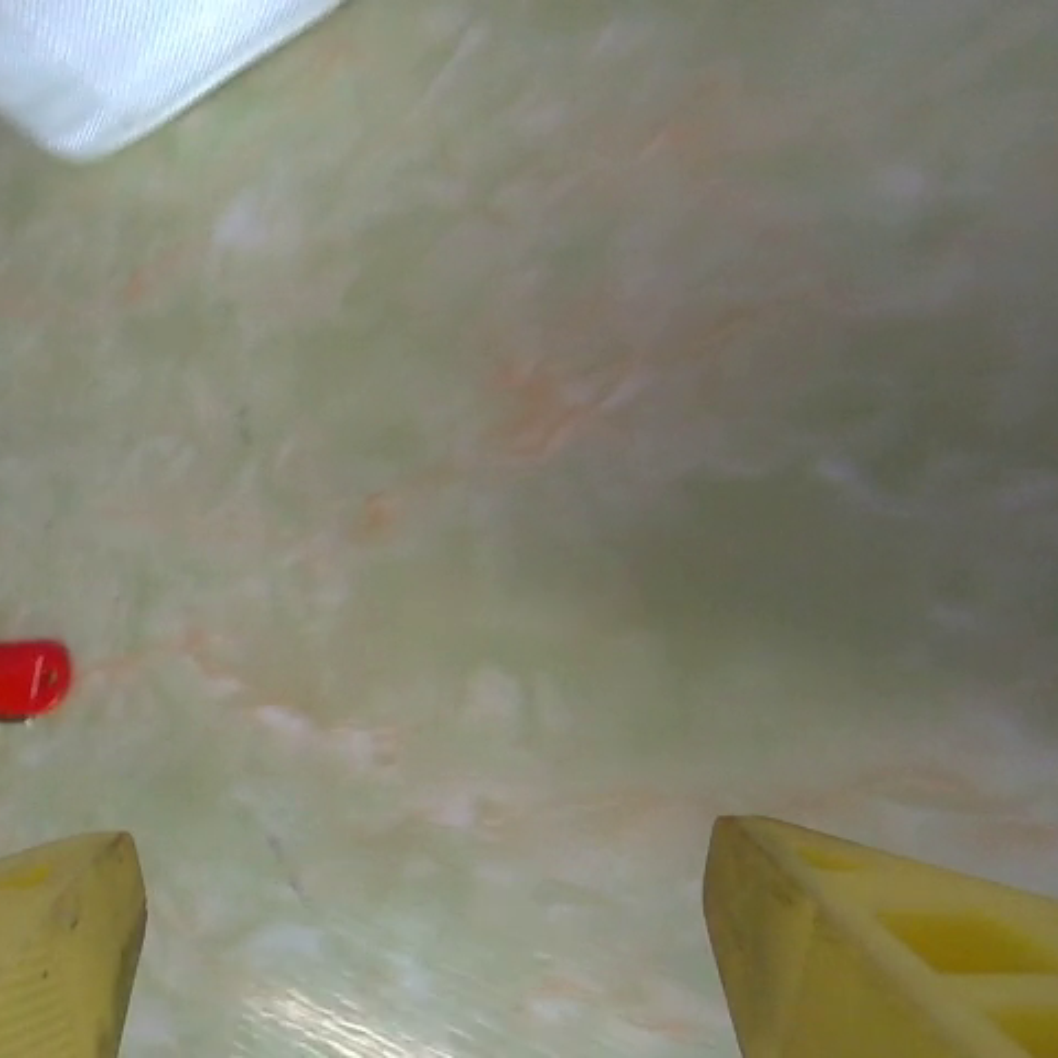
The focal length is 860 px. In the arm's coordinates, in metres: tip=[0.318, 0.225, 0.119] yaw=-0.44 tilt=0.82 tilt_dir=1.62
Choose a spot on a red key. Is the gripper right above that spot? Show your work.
Red key: pixel (7, 682)
Spot straight below the gripper: (641, 811)
Gap right in the image ≈ -0.186 m
Gap up in the image ≈ 0.037 m
Image right, in the arm's axes = (cos(yaw), sin(yaw)) = (cos(-0.44), sin(-0.44)) = (0.905, -0.426)
Image up, in the arm's axes = (-sin(yaw), cos(yaw)) = (0.426, 0.905)
Move = gap right × image right + gap up × image up = -0.186 × (0.905, -0.426) + 0.037 × (0.426, 0.905) = (-0.153, 0.113) m
New position = tip + move = (0.318, 0.225) + (-0.153, 0.113) = (0.165, 0.338) m
Distance to move = √((-0.153)² + 0.113²) = 0.190 m
Lined up (within 0.02 m)? 0.190 ≥ 0.02, so no
